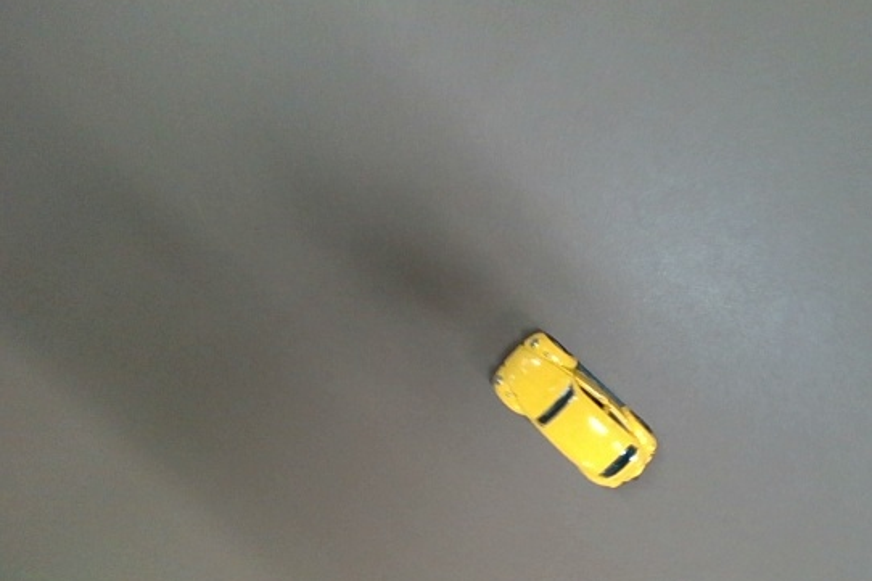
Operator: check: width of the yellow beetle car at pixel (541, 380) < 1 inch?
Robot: no
